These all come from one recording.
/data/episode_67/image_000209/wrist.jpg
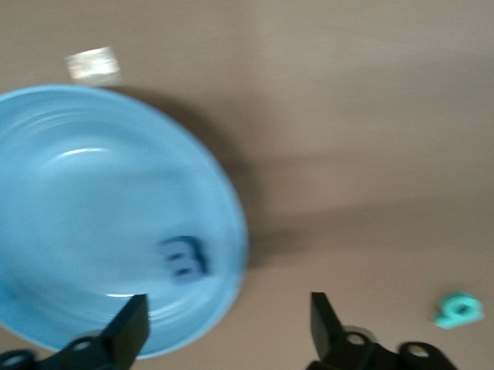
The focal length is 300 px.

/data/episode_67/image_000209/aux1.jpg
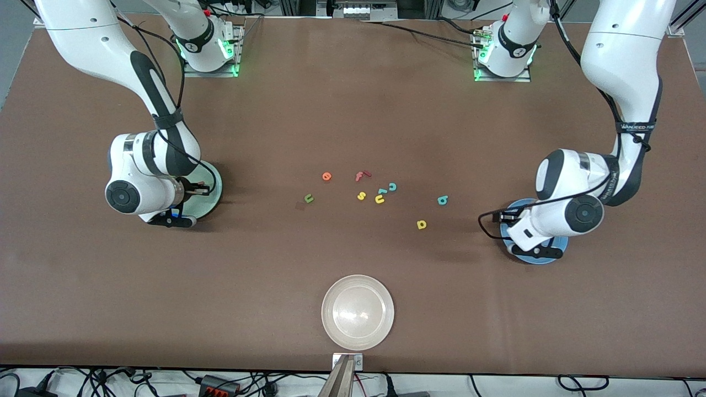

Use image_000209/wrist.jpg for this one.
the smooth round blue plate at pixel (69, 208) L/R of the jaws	left
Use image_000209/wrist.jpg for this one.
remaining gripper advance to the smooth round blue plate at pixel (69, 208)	45 mm
